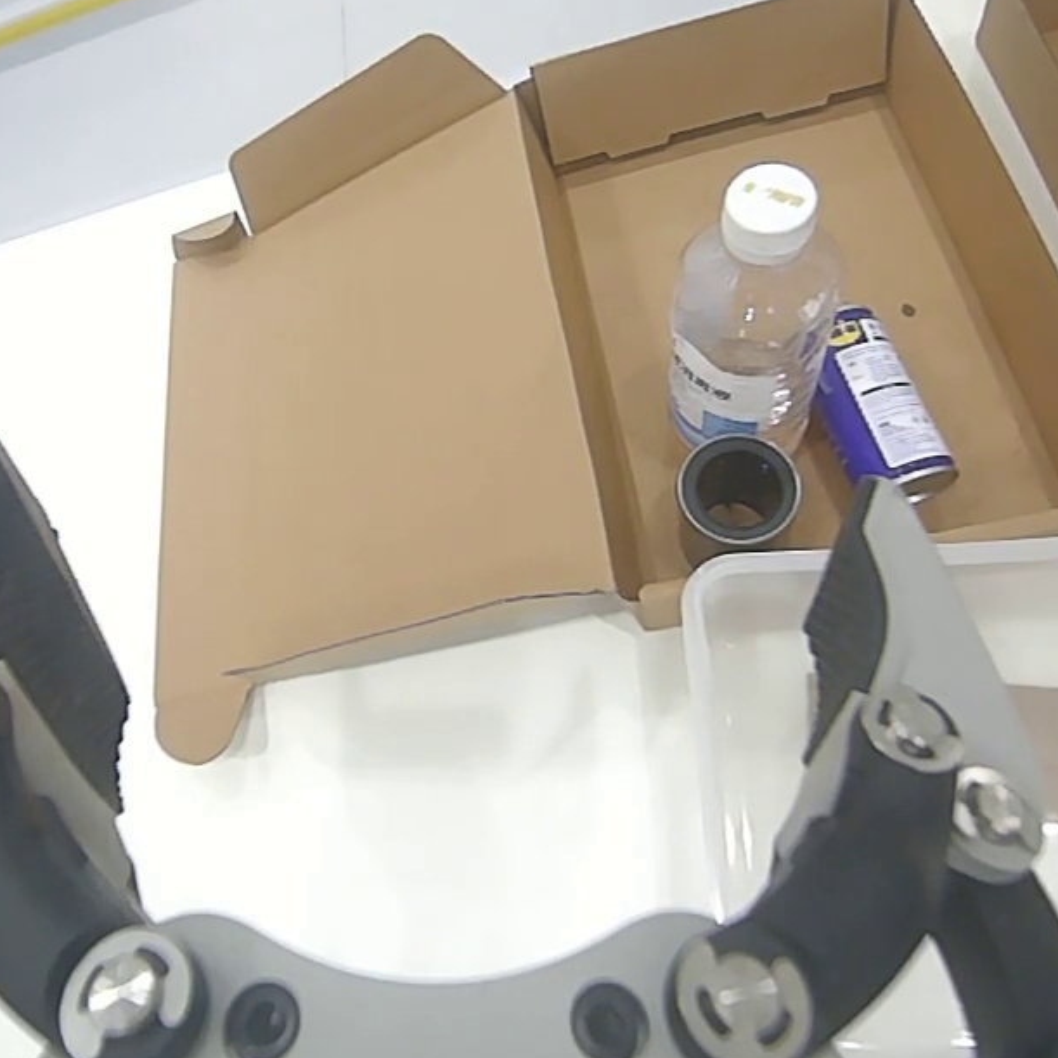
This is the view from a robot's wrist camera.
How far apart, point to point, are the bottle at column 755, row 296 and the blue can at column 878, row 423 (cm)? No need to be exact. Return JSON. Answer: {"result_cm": 12}
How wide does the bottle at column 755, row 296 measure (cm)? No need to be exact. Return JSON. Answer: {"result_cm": 6}
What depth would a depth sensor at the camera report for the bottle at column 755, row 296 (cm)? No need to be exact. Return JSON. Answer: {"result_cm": 30}
